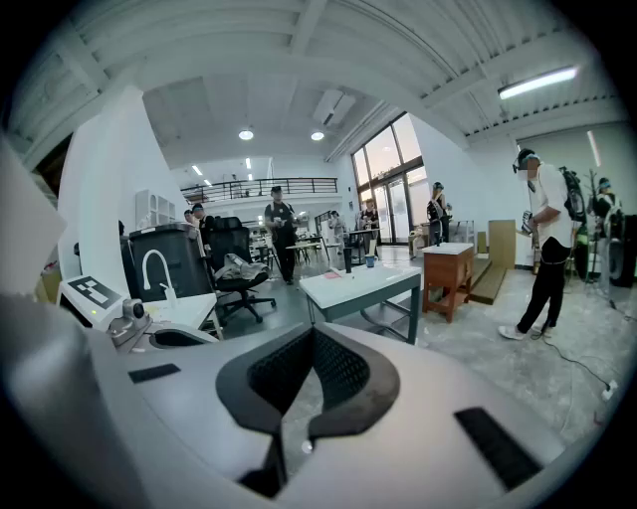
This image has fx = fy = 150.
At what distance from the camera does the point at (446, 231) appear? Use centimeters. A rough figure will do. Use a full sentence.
The camera is separated from the point at (446, 231) by 249 cm.
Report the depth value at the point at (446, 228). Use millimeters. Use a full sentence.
The depth of the point at (446, 228) is 2469 mm.
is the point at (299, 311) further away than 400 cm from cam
No.
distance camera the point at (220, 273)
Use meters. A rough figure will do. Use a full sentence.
The point at (220, 273) lies at roughly 1.41 m from the camera.
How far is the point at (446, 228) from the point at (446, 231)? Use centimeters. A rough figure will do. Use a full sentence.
Going straight from the point at (446, 228) to the point at (446, 231) covers 6 cm.
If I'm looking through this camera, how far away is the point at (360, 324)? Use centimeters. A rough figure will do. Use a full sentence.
The range from the camera to the point at (360, 324) is 98 cm.
